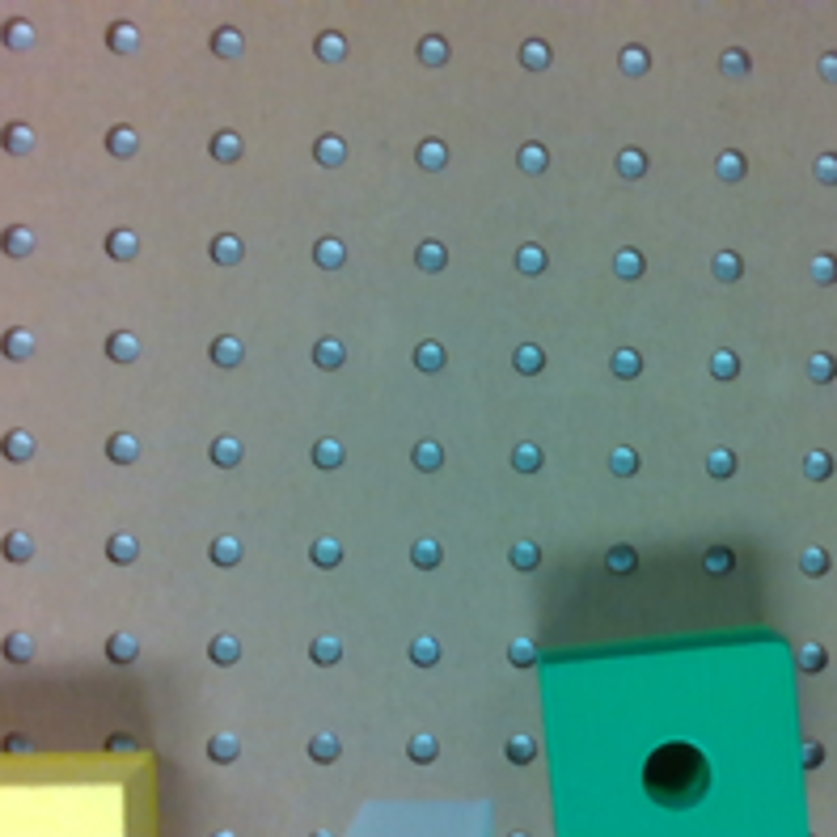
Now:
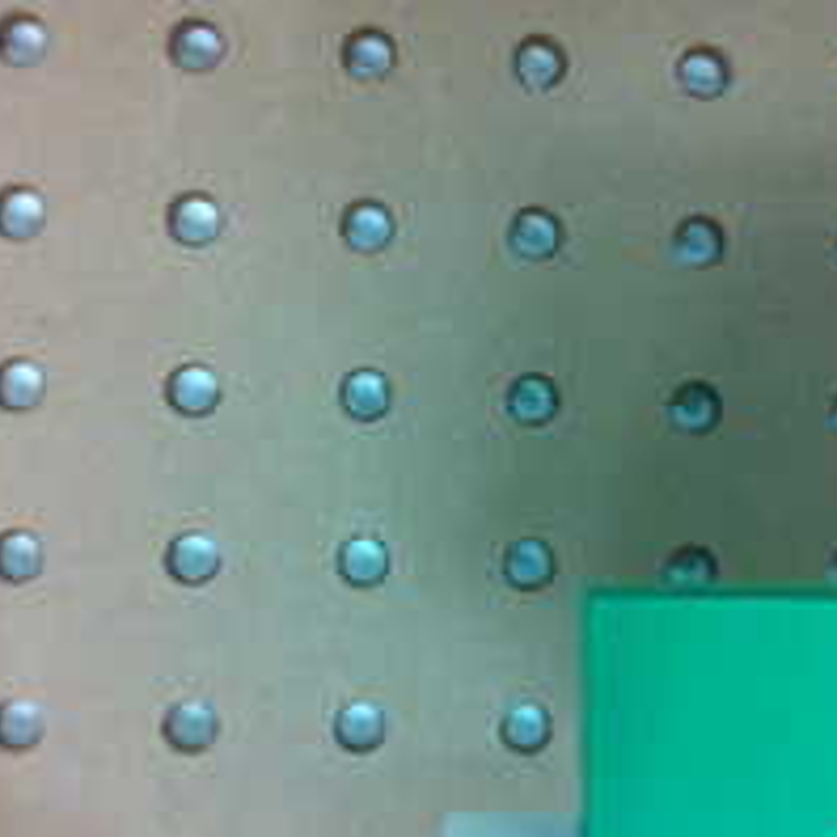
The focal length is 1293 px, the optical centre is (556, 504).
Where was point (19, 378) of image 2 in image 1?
[225, 545]
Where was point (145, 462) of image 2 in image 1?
[299, 595]
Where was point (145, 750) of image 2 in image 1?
[299, 762]
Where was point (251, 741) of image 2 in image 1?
[359, 758]
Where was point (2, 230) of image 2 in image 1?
[216, 461]
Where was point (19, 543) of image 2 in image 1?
[224, 640]
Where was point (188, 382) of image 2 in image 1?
[322, 547]
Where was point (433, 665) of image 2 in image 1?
[466, 713]
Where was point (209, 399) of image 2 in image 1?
[335, 557]
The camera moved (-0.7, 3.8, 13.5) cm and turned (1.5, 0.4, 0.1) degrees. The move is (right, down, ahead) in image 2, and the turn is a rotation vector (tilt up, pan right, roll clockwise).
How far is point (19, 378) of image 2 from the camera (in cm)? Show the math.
In image 1: (225, 545)
Lens distortion: small
Without the rotation = (225, 545) rotated by (-1.5, -0.4, -0.1) degrees = (215, 580)
Disparity in y = 580 − 378 = 202 px
Pixels from centre = 580 − 504 = 76 px
Depth = (focal length × move down − pixels from centre × move ahead) ÷ disparity = (1293 × 3.8 − 76 × 13.5) ÷ 202 = (4913.4 − 1026) ÷ 202 = 3887.4 ÷ 202 = 19.2 cm
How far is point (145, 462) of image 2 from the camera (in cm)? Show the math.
In image 1: (299, 595)
Lens distortion: small
Without the rotation = (299, 595) rotated by (-1.5, -0.4, -0.1) degrees = (289, 630)
Disparity in y = 630 − 462 = 168 px
Pixels from centre = 630 − 504 = 126 px
Depth = (focal length × move down − pixels from centre × move ahead) ÷ disparity = (1293 × 3.8 − 126 × 13.5) ÷ 168 = (4913.4 − 1701) ÷ 168 = 3212.4 ÷ 168 = 19.1 cm
